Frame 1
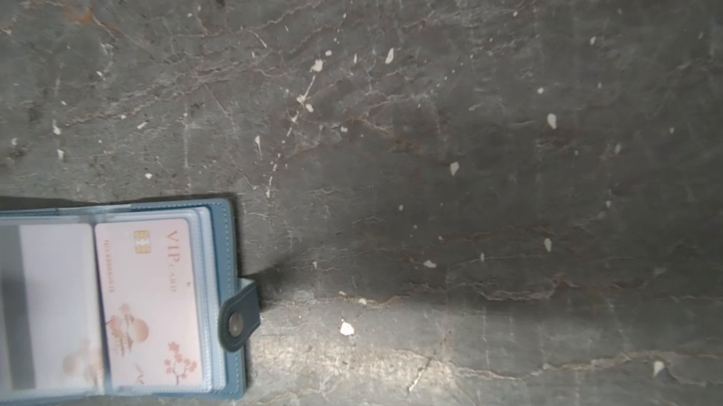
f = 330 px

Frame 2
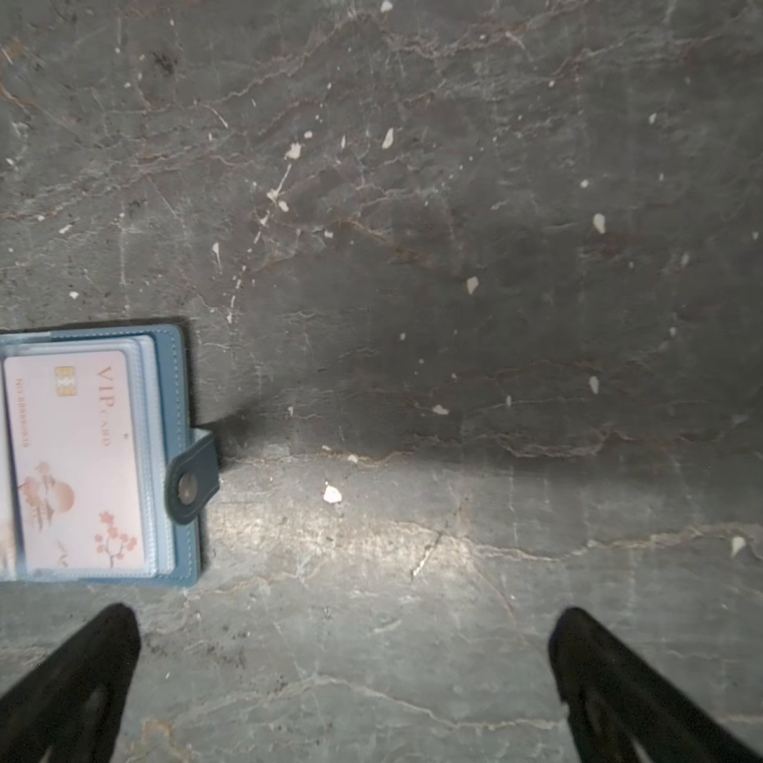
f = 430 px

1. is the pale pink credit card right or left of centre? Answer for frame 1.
Left.
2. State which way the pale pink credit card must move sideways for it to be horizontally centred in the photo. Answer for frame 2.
Right.
